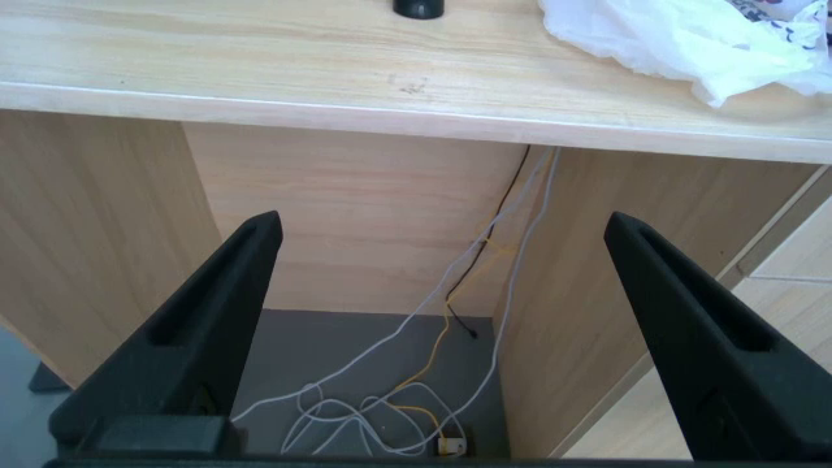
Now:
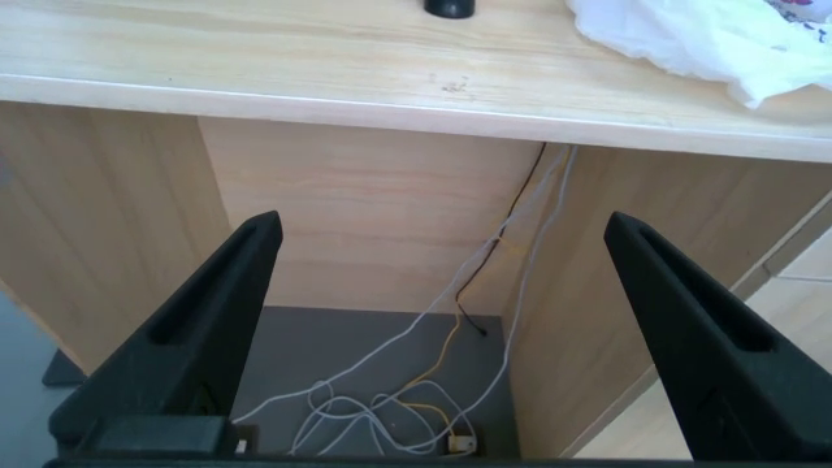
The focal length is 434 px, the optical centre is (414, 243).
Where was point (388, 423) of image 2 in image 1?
[377, 425]
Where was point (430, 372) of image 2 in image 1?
[420, 374]
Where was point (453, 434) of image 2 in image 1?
[442, 437]
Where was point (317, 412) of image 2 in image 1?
[306, 415]
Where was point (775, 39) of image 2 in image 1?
[737, 38]
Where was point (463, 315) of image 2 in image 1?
[453, 316]
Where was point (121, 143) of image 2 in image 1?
[98, 147]
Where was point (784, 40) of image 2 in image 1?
[746, 39]
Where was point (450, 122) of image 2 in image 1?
[407, 124]
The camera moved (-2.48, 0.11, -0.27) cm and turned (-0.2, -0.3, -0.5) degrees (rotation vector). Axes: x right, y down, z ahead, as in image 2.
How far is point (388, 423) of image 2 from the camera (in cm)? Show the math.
In image 1: (377, 425)
Lens distortion: small
With the camera's turn undone = (377, 425) rotated by (0.2, 0.3, 0.5) degrees = (378, 423)
Parallax in x = 378 - 388 = -10 px
Pixels from centre = 378 - 414 = -36 px
Depth = (focal length × move right - pixels from centre × move ahead) / parallax = (434 × (-2.48) - (-36) × (-0.27)) / (-10) = (-1076.32 - 9.72) / (-10) = -1086.04 / (-10) = 108.6 cm
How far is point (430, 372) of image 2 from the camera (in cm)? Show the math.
In image 1: (420, 374)
Lens distortion: small
With the camera's turn undone = (420, 374) rotated by (0.2, 0.3, 0.5) degrees = (421, 372)
Parallax in x = 421 - 430 = -9 px, too small to triangulate
Depth ≈ 116.3 cm
